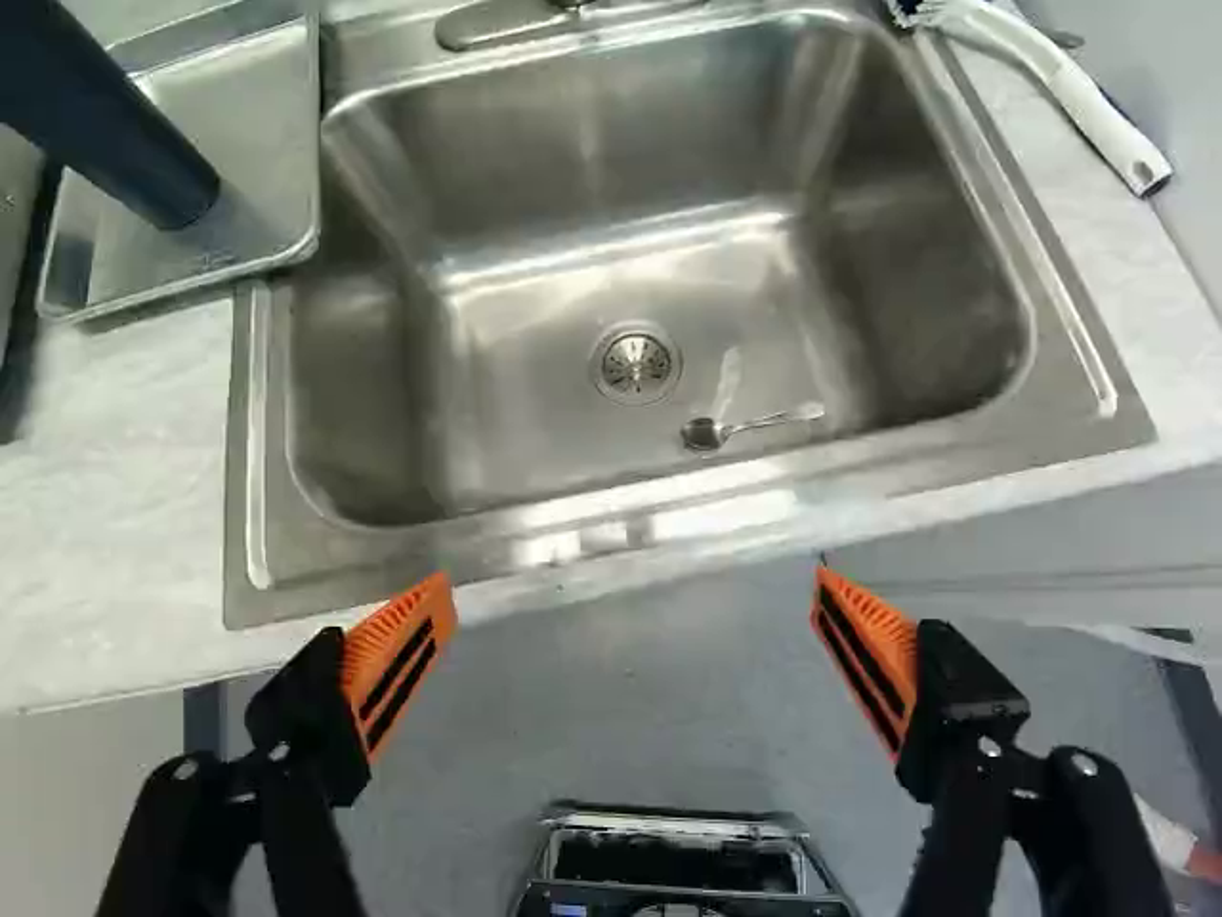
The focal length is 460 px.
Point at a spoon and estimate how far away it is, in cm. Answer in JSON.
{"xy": [701, 434], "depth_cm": 52.8}
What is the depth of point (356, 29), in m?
0.421
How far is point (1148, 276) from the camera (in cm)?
32.9
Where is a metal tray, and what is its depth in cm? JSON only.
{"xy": [231, 71], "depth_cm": 41.2}
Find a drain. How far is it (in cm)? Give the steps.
Pixel: (634, 371)
Endpoints: (592, 365), (680, 365)
Size in the image = 680 - 592 = 88 px
Actual size: about 10.6 cm
Distance from the camera = focal length * actual size / size in the image = 460 * 10.6 / 88 = 55.4 cm
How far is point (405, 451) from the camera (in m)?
0.445
